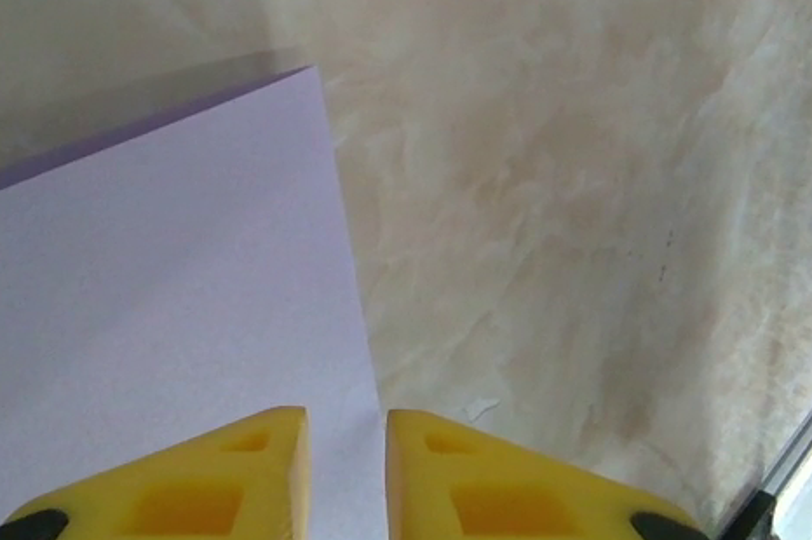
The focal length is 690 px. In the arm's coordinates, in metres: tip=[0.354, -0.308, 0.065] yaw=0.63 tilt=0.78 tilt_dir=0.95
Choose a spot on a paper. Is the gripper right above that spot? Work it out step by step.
Paper: at (154, 291)
Spot straight below the gripper: (174, 331)
Error right in the picture ≈ -0.004 m
Error up in the picture ≈ 0.009 m
Picture right, in the arm's axes = (cos(yaw), sin(yaw)) = (cos(0.63), sin(0.63)) = (0.808, 0.589)
Picture up, in the arm's axes = (-sin(yaw), cos(yaw)) = (-0.589, 0.808)
Move = error right × picture right + error up × picture up = -0.004 × (0.808, 0.589) + 0.009 × (-0.589, 0.808) = (-0.009, 0.005) m
Goal = tip + move = (0.354, -0.308) + (-0.009, 0.005) = (0.345, -0.303) m
Length of the move = √((-0.009)² + 0.005²) = 0.010 m
Lined up (within 0.02 m)? 0.010 < 0.02, so yes
